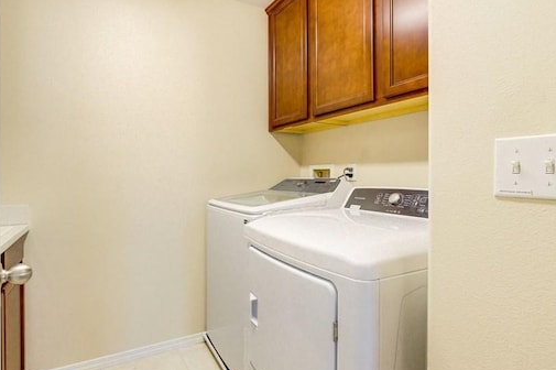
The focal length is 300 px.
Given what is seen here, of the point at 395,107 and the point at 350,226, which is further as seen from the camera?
the point at 395,107

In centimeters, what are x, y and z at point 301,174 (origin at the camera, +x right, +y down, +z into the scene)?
(18, -9, 248)

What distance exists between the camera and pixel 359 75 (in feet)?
5.09

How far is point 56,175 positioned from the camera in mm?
1600

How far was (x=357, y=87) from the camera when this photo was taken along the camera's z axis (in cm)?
156

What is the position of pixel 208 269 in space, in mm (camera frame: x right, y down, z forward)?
(-473, 564, 1970)

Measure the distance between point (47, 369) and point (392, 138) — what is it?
2.37 metres

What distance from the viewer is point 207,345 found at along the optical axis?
201 cm

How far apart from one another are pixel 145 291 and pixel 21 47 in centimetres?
157

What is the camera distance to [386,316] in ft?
2.63

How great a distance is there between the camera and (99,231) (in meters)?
1.73

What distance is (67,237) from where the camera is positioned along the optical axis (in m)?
1.64

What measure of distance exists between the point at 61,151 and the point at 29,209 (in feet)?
1.18

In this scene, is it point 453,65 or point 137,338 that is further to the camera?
point 137,338

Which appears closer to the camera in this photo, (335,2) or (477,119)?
(477,119)

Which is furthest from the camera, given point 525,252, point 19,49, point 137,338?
point 137,338

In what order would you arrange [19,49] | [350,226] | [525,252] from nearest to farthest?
[525,252] → [350,226] → [19,49]

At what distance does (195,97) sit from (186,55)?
0.28 m

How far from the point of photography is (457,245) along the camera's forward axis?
0.69 metres

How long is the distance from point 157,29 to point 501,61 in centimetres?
190

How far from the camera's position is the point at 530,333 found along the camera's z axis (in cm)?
59

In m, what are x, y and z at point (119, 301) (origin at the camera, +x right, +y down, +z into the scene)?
(-0.99, 0.72, 1.79)

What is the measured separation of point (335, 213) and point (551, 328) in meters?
1.05
